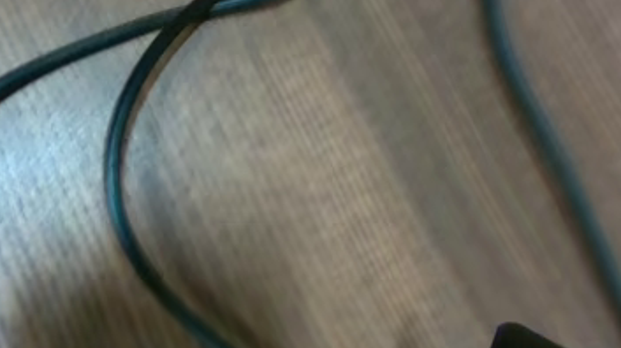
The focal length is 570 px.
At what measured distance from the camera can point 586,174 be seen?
6.70 inches

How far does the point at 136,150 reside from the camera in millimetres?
127

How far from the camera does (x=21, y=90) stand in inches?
4.66

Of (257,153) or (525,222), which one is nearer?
(257,153)

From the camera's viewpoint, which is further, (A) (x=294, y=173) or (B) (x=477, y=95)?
(B) (x=477, y=95)

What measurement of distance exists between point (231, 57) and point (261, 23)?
12mm

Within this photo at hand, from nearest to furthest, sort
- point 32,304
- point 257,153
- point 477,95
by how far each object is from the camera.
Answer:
point 32,304
point 257,153
point 477,95

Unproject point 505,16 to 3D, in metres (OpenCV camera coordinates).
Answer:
(0.053, -0.044, 0.167)

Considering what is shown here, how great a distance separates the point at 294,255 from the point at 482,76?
0.236 ft

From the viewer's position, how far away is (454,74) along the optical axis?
0.159 meters

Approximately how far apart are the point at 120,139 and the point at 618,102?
0.461 ft

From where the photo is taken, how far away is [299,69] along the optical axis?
14.3 cm

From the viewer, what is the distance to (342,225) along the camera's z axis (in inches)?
5.64

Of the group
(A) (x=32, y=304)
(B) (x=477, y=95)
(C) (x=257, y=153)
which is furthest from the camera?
(B) (x=477, y=95)

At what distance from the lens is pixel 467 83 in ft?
0.525

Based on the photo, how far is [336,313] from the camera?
0.140 meters

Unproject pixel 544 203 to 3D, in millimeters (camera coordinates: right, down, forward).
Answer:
(61, 7, 164)

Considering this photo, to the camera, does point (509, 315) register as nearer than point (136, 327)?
No

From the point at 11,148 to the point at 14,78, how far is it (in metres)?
0.016

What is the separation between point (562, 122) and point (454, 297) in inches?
2.32

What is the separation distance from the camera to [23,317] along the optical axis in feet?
0.378

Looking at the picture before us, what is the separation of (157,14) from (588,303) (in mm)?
135

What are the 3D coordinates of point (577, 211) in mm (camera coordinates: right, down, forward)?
(71, 10, 168)
